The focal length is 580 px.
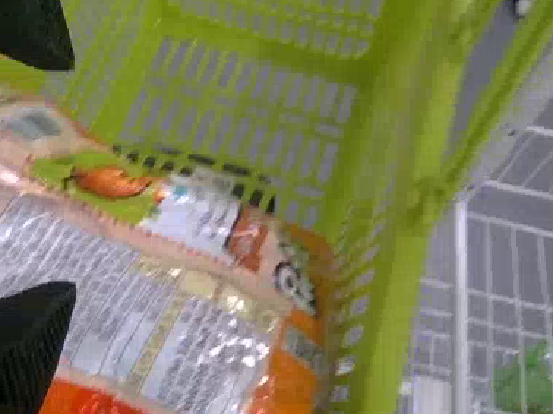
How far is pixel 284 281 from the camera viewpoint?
0.814 ft

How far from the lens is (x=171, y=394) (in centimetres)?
20.1

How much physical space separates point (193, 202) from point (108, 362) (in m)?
0.079

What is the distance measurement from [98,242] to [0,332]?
0.312ft

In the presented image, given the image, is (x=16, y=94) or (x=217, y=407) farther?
(x=16, y=94)

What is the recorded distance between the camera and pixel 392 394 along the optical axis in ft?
0.648

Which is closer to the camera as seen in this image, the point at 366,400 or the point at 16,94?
the point at 366,400

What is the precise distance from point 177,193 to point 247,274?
0.048m

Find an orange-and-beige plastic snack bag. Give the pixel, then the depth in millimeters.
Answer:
(132,294), 213 millimeters

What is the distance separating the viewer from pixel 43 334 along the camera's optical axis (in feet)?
0.454

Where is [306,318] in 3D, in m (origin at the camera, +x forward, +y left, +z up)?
(0.244, -0.013, -0.046)

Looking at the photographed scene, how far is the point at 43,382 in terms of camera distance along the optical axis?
0.470ft

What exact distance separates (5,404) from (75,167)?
134 mm

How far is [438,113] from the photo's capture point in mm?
222

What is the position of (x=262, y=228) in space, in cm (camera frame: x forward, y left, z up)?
(26.1, 0.6, -1.0)

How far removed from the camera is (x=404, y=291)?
20.4cm

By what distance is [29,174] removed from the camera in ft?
0.750
